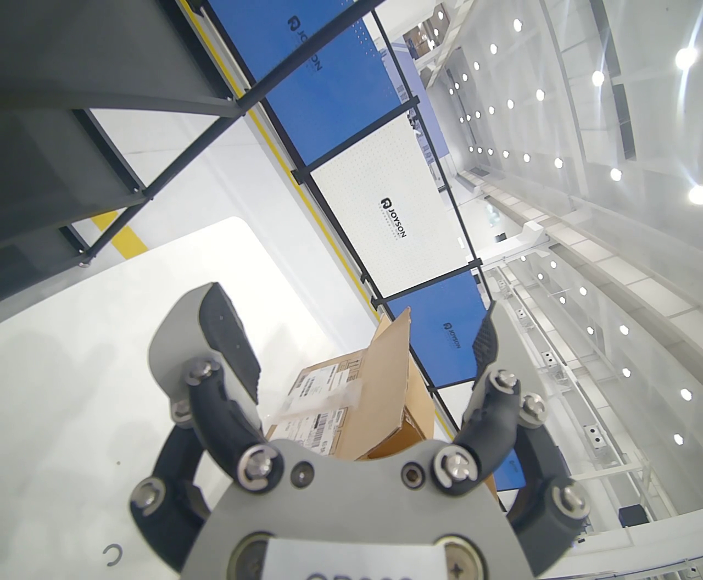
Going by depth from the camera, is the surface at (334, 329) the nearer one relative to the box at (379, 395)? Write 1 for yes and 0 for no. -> 0
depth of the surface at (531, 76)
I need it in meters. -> The estimated depth of the surface at (531, 76) from the camera is 4.129m.
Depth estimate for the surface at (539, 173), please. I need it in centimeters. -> The camera is separated from the surface at (539, 173) by 520.3cm.
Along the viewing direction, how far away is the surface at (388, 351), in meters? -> The distance from the camera to the surface at (388, 351) is 0.403m.
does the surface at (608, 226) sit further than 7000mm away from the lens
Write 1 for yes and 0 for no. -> 0
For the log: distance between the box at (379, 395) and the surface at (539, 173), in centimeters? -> The vector from the box at (379, 395) to the surface at (539, 173) has a length of 660.8cm.
